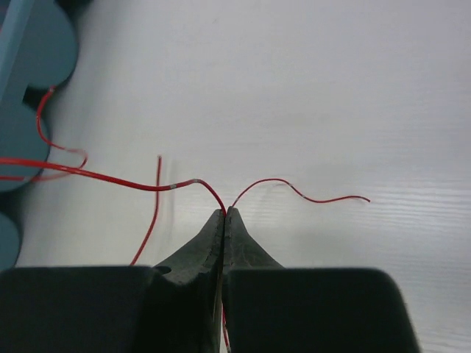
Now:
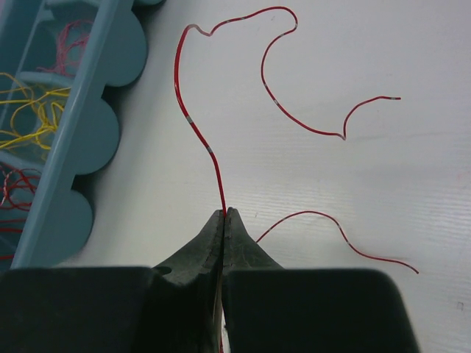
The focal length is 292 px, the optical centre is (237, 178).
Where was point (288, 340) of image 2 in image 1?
on the gripper
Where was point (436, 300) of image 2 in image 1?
hidden
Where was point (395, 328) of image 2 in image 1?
on the gripper
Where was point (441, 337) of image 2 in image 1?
hidden
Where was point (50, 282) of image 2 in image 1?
on the gripper
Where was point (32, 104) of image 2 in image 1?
out of view
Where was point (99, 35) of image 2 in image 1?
[14, 28]
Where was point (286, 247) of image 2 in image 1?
hidden
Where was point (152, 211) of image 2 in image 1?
[93, 230]
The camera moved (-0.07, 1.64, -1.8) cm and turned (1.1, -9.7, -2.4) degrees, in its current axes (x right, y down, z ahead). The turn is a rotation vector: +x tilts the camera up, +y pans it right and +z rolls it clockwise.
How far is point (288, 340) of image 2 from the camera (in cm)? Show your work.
Same point in image 1: it moves with the camera, so can't triangulate
Depth ≈ 2.9 cm
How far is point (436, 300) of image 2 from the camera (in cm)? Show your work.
Same point in image 1: hidden, so can't triangulate
Depth ≈ 20.1 cm
